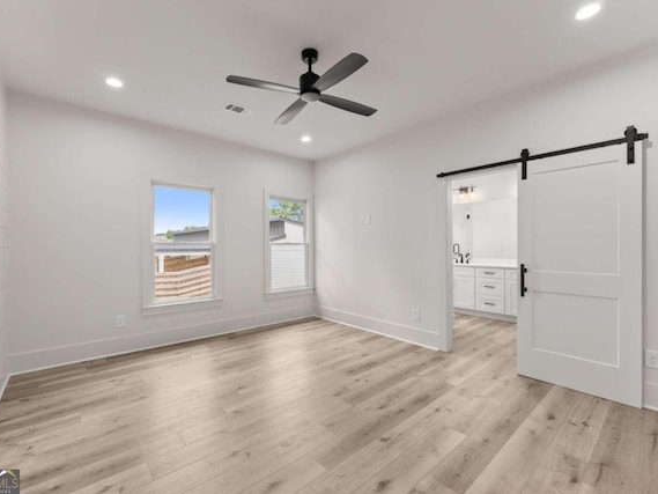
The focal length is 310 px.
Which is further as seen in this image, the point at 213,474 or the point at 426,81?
the point at 426,81

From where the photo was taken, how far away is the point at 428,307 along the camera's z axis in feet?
13.3

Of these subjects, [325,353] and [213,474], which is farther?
[325,353]

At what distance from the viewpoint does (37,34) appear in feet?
7.41

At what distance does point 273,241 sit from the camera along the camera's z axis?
5.36 meters

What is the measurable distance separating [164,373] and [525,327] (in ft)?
12.0

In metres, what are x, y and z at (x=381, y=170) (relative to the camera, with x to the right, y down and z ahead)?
(0.75, -1.12, 4.64)

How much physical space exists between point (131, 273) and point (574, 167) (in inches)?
191

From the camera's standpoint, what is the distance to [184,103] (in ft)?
11.2

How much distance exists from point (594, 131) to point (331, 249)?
3.64 metres

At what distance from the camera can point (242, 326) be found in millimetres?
4761

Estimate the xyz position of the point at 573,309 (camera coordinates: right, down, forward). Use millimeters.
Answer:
(2209, 567, 2946)

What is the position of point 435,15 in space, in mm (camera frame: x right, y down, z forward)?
(738, -1618, 2223)

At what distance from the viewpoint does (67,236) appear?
3.34 m

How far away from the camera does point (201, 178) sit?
4.38 meters

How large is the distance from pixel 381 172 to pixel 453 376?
9.32 ft

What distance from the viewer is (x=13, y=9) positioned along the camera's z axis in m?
2.03

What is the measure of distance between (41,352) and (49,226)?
1.33 metres

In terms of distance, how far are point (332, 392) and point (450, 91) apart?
319 cm

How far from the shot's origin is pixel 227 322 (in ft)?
15.1

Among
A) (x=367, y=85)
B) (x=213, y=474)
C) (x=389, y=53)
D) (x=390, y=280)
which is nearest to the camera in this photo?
(x=213, y=474)

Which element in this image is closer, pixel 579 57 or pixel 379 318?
pixel 579 57

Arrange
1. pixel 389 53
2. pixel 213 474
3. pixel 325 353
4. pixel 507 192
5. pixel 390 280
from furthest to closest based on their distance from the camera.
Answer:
pixel 507 192 → pixel 390 280 → pixel 325 353 → pixel 389 53 → pixel 213 474
